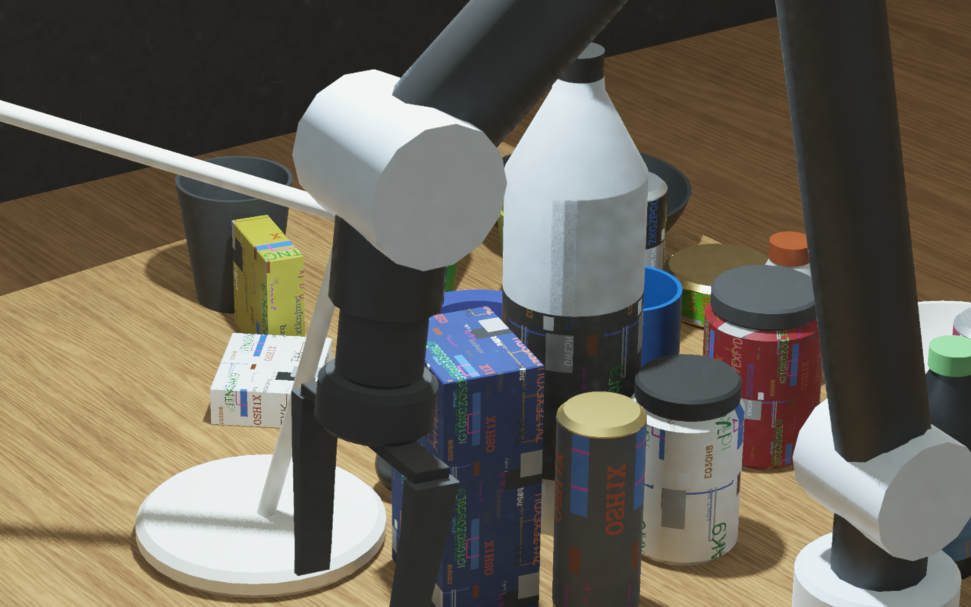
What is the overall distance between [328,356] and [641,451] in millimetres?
370

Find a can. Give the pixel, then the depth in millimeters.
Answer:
(598, 501), 1618 millimeters

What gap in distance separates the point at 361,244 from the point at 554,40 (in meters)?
0.14

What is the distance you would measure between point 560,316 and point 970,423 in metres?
0.25

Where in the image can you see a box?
(258, 378)

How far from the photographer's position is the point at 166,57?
4565 millimetres

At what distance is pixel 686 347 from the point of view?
2.00m

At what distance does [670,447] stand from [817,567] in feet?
0.38

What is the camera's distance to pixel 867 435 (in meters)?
1.58

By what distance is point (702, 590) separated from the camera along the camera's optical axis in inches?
66.77

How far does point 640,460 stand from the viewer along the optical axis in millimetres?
1621

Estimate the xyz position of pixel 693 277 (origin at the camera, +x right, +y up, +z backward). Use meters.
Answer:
(0.152, 0.019, -2.020)

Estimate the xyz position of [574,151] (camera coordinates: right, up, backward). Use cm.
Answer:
(5.3, 9.1, -165.3)

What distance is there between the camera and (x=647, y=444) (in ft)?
5.54

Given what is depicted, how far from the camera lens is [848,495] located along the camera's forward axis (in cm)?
160.0

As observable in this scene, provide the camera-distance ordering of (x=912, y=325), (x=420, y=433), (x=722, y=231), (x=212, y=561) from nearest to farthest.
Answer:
(x=420, y=433) < (x=912, y=325) < (x=212, y=561) < (x=722, y=231)

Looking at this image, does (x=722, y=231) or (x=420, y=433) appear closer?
(x=420, y=433)

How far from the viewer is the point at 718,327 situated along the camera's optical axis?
1.80 meters
